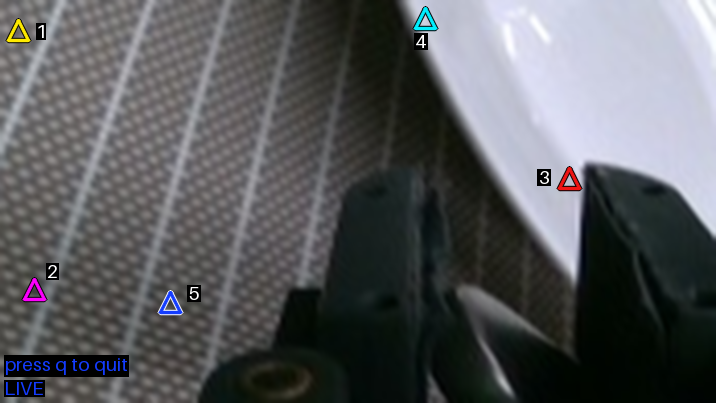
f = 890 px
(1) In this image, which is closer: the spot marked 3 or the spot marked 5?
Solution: the spot marked 5
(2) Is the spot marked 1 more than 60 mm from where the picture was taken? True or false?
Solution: true
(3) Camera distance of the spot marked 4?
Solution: roughly 138 mm
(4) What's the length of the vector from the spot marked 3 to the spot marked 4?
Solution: roughly 43 mm
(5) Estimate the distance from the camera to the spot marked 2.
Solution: roughly 125 mm
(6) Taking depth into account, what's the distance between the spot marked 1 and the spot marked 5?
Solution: roughly 47 mm
